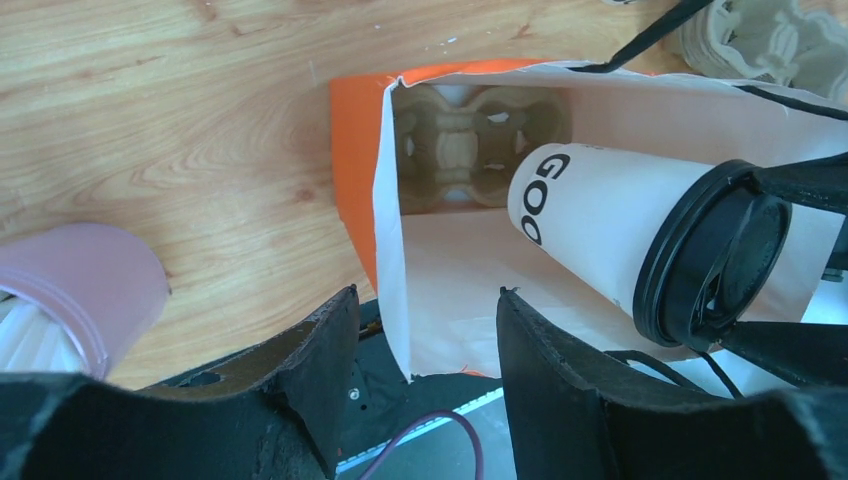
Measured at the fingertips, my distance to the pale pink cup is 23 cm.
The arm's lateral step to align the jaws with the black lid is 11 cm to the right.
